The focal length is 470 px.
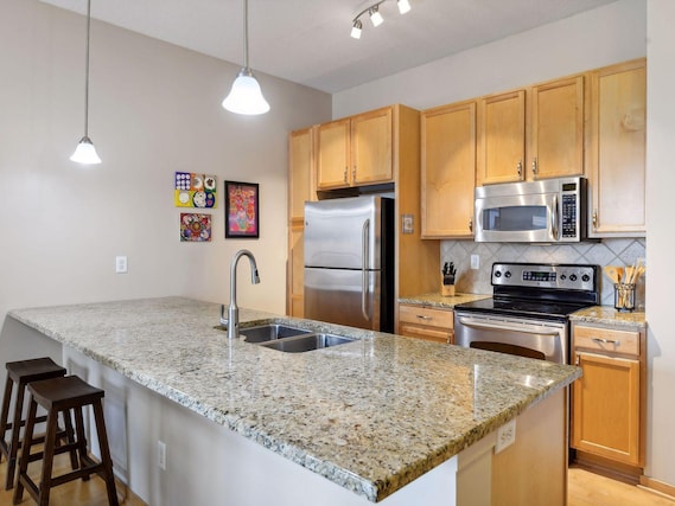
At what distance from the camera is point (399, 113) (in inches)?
133

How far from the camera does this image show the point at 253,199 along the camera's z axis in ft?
13.0

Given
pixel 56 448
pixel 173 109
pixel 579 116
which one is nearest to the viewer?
pixel 56 448

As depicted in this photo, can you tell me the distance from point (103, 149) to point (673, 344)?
3.51 meters

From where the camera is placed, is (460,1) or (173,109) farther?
(173,109)

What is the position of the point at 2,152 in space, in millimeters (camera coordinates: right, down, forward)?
(-1947, -587, 2771)

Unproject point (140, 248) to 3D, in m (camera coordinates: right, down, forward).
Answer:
(-1.39, -0.03, 3.32)

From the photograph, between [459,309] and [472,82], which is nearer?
[459,309]

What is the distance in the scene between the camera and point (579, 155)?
8.94 feet

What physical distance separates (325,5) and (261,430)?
267 cm

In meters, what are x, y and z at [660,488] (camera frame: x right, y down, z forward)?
(1.62, 1.19, 2.30)

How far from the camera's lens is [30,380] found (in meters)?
2.31

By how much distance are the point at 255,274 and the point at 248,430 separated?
3.45 feet

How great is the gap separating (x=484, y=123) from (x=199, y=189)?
2143mm

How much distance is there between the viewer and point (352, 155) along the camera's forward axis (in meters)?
3.73

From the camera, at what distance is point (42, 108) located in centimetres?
291

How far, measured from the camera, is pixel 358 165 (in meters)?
3.67

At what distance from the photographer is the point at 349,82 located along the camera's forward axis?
428 cm

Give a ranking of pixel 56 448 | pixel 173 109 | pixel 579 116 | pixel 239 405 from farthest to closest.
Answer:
1. pixel 173 109
2. pixel 579 116
3. pixel 56 448
4. pixel 239 405

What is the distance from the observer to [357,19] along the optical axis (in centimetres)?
301

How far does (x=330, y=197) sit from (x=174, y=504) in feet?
8.94

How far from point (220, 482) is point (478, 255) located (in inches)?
97.3

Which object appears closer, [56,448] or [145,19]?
[56,448]
